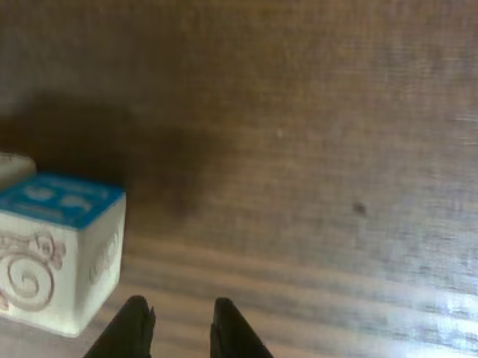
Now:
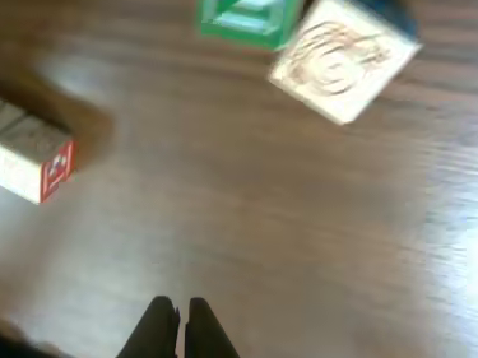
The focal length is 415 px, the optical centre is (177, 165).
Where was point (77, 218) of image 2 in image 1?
out of view
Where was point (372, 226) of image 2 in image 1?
out of view
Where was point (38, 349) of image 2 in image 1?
out of view
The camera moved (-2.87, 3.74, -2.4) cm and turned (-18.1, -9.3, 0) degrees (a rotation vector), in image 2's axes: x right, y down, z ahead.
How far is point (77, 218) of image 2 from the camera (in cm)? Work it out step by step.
Match in image 1: out of view, so can't triangulate
Depth ≈ 26.6 cm
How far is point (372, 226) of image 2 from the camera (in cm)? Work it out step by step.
Match in image 1: out of view, so can't triangulate
Depth ≈ 18.3 cm
